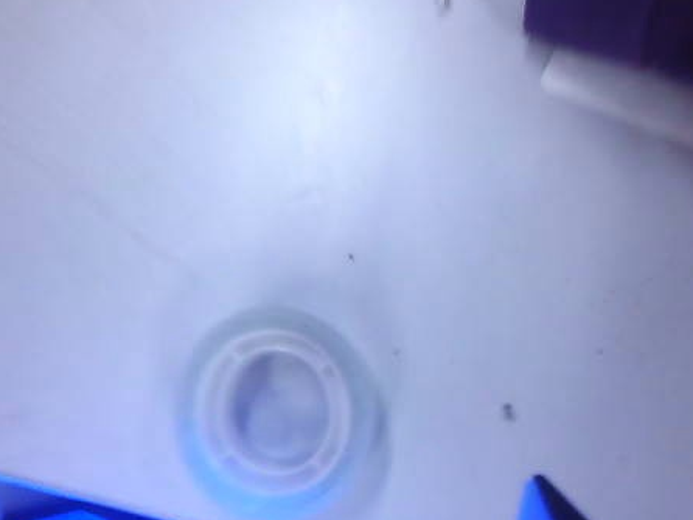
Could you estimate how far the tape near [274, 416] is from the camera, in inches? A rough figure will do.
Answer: 7 inches
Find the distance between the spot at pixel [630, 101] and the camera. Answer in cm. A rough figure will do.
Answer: 18 centimeters
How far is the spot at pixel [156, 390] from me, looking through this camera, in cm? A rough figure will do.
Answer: 18 centimeters
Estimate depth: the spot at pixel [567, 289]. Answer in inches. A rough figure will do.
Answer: 7 inches
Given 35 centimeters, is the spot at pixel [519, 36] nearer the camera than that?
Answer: yes
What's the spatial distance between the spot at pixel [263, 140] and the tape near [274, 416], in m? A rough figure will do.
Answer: 0.07 meters
